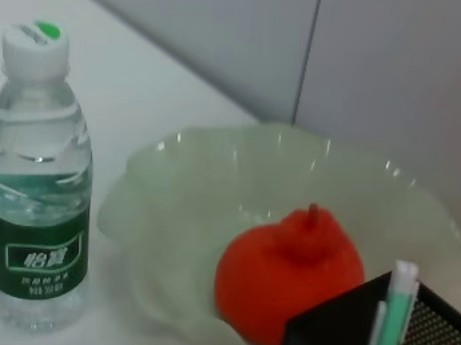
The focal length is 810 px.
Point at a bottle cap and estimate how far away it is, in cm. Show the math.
Location: (35, 46)
Edge pixels: (3, 51), (67, 51)
Size in pixels = 67 - 3 = 64 px
Physical size ≈ 3.0 cm
Depth = focal length · physical size / size in pixels = 810 · 3.0 / 64 = 38.0 cm
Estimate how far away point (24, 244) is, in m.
0.43
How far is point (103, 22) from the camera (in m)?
0.81
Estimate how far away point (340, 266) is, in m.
0.46
